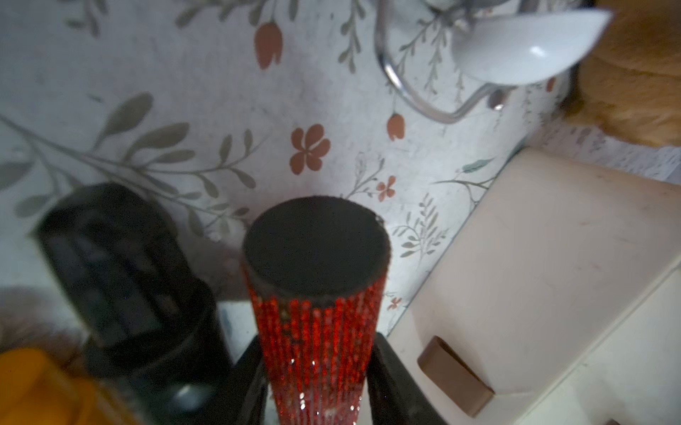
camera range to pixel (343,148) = 8.8 cm
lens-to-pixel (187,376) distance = 6.6 cm
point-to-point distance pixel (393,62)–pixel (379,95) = 1.1 cm
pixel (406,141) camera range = 10.0 cm
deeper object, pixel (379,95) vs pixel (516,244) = Pixel (516,244)
